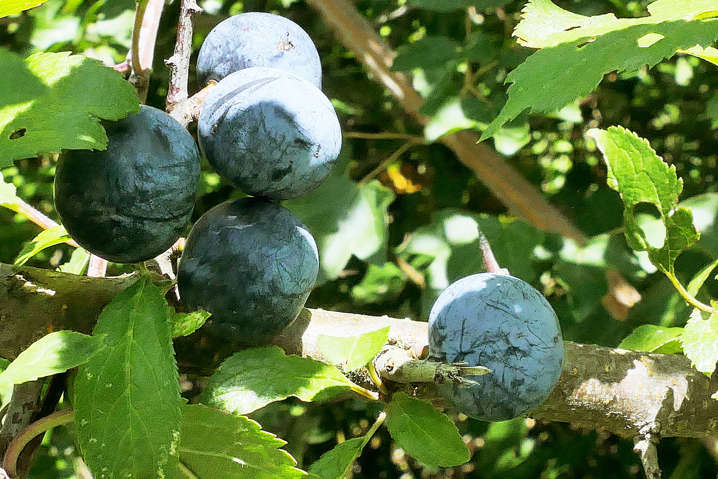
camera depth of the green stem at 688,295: 0.12 m
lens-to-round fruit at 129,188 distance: 0.10 m
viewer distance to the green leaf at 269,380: 0.10 m
